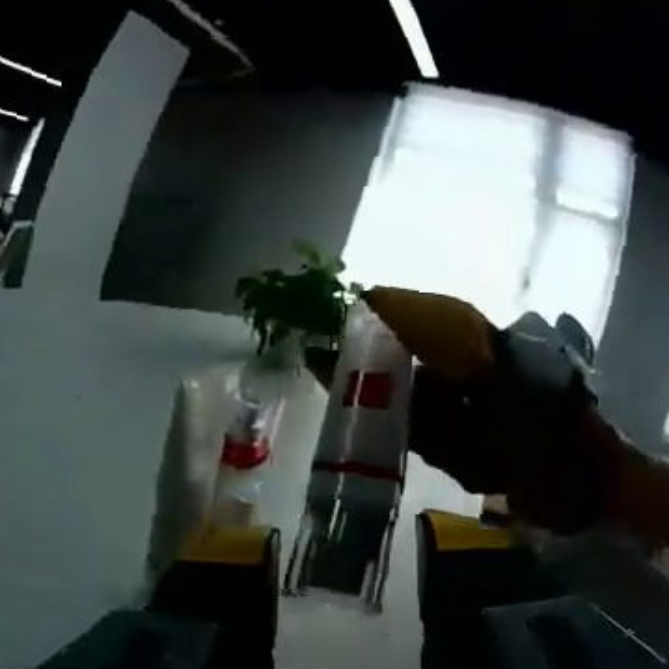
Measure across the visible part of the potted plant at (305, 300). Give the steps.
Physical span ≈ 27.8 cm
Edges: (256, 333), (340, 278)
Span in pixels = √((340 − 256)² + (333 − 278)²) = 100 px
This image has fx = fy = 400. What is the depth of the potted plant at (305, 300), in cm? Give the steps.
Distance from the camera = focal length × physical span / span in pixels = 400 × 27.8 / 100 = 111.2 cm
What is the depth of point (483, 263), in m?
2.379
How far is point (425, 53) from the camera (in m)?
1.894
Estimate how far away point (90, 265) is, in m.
2.532
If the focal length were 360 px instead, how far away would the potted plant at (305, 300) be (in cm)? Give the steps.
Distance from the camera = focal length × physical span / span in pixels = 360 × 27.8 / 100 = 100.1 cm
